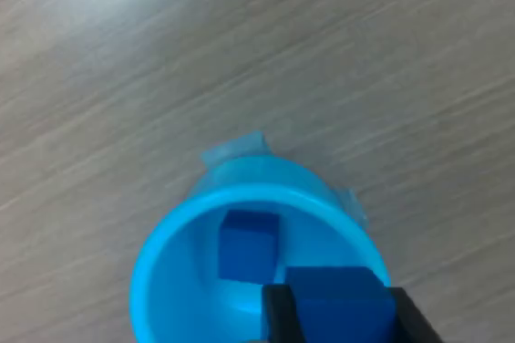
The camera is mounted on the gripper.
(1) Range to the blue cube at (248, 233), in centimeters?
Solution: 24.9
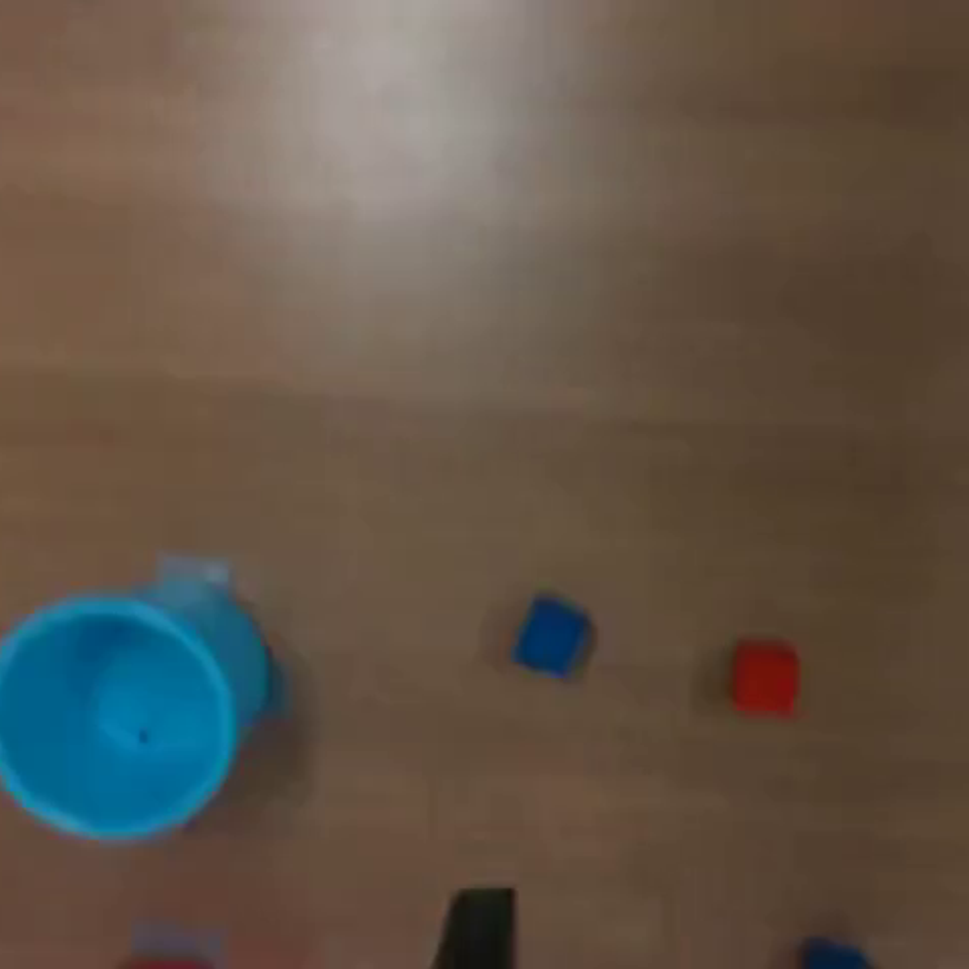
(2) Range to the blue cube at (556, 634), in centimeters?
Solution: 52.0
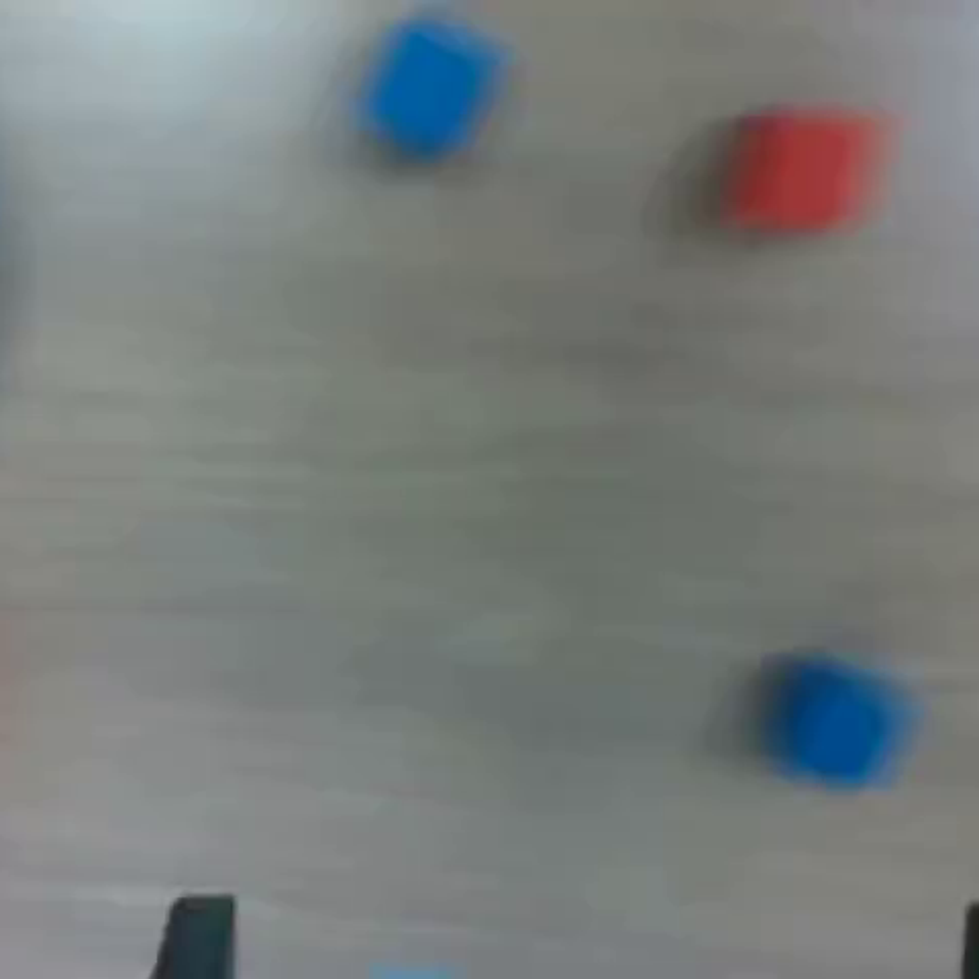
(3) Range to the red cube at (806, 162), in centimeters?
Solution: 29.5
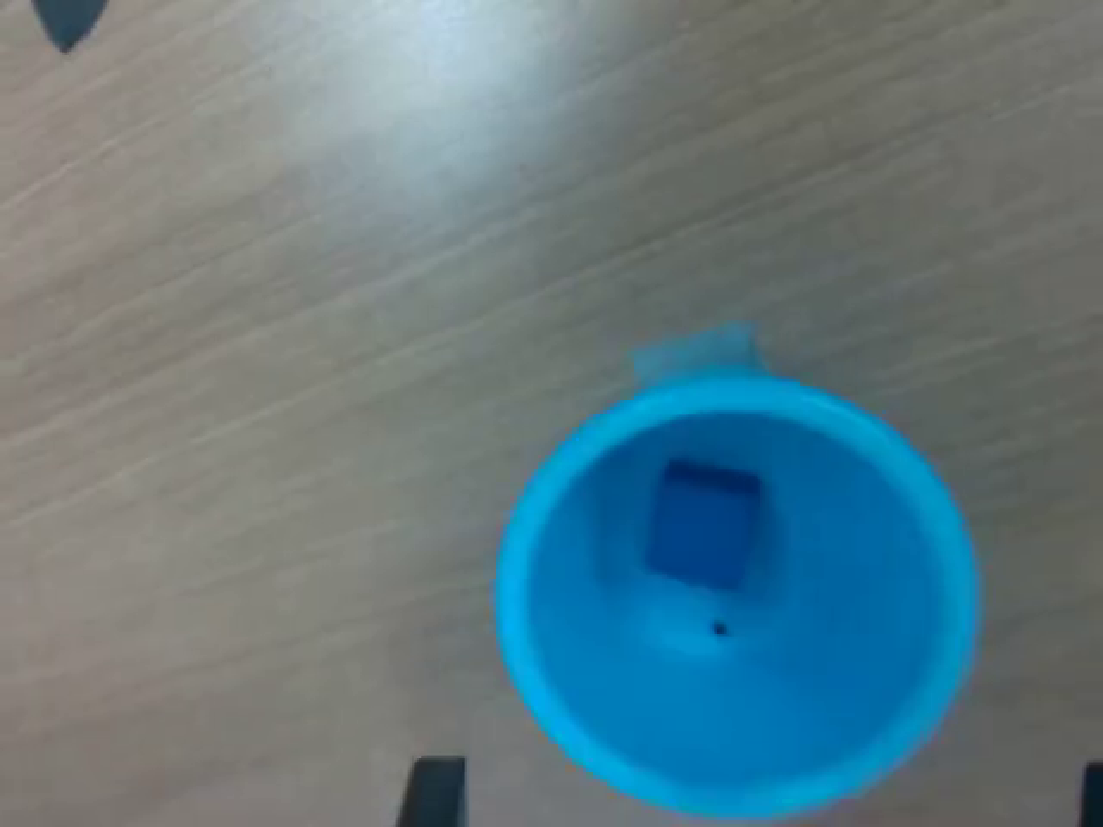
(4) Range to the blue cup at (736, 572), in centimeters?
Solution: 26.2
